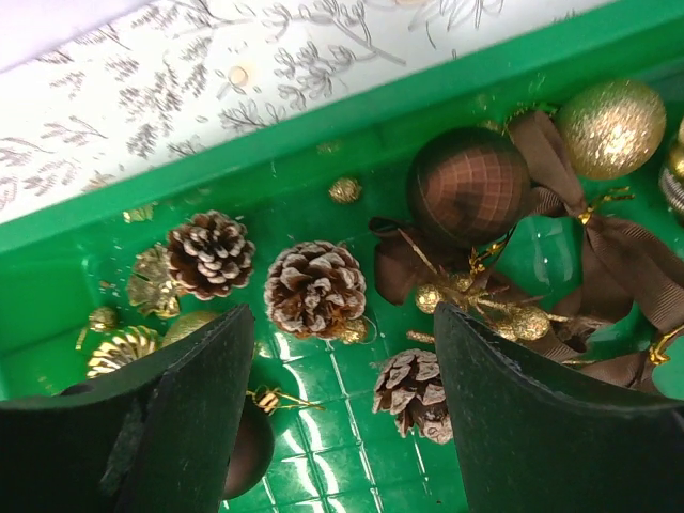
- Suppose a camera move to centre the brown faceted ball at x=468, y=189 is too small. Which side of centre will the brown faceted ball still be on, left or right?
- Right.
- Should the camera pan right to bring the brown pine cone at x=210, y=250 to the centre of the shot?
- No.
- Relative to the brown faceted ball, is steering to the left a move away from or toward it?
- Away from.
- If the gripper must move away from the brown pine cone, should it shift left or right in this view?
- Right.
